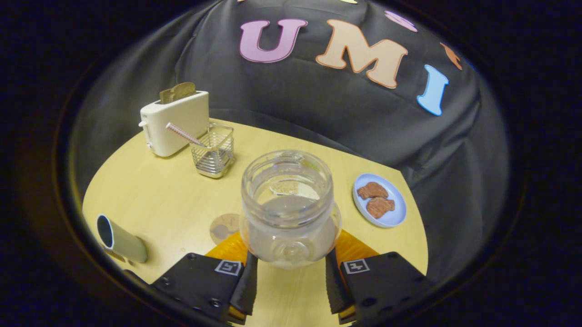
Input: Next: the point at (306, 261) or the point at (192, 191), which is closer to the camera?
Output: the point at (306, 261)
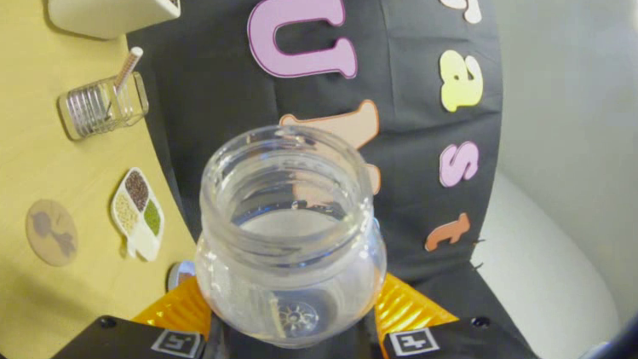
Input: Next: the point at (374, 130) or the point at (485, 281), which is closer to the camera?
Output: the point at (374, 130)
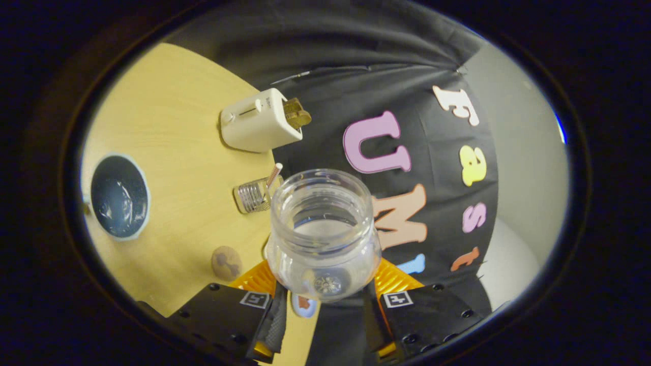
Input: Next: the point at (346, 172) or the point at (226, 149), which is closer to the camera?
Output: the point at (226, 149)
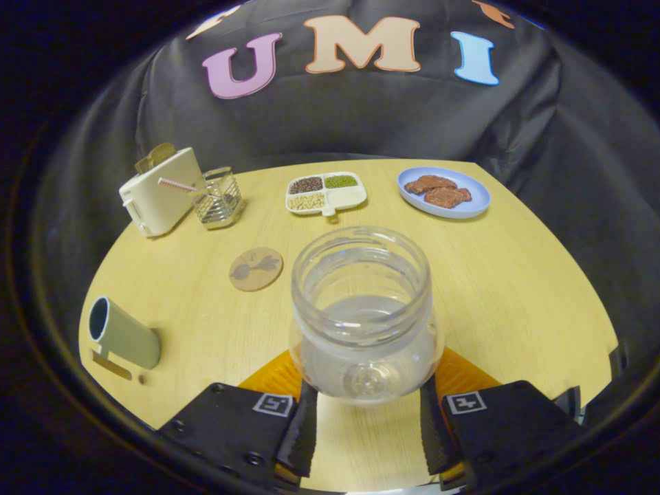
Input: Next: the point at (288, 394) or the point at (333, 158), which is closer to the camera?
Output: the point at (288, 394)
